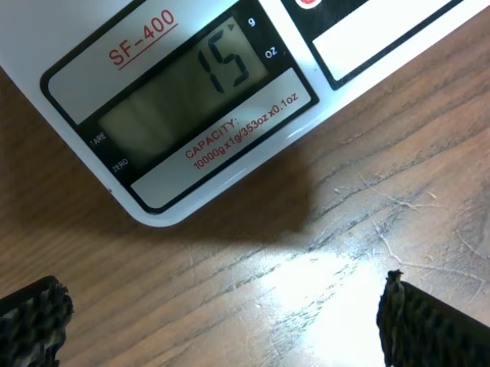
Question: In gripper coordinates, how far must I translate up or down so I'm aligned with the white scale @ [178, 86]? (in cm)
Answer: Shift 5.4 centimetres up.

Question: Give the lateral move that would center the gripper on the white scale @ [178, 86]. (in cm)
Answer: It's 1.4 centimetres to the left.

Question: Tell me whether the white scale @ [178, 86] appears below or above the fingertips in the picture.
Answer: The white scale @ [178, 86] appears above the fingertips in the picture.

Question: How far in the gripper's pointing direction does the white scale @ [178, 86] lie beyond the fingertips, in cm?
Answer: I'd say 3.4 centimetres.

